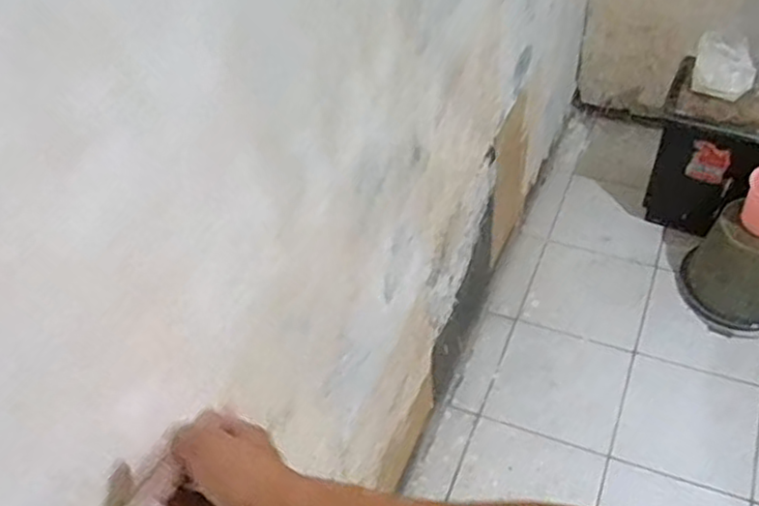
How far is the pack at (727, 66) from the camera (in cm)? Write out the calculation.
Endpoints: (722, 33), (722, 100)
True size ~ 16.3 cm
Size in the image = 100 - 33 = 67 px
Focal length ~ 710 px
Distance = focal length * true size / size in the image = 710 * 16.3 / 67 = 172.7 cm
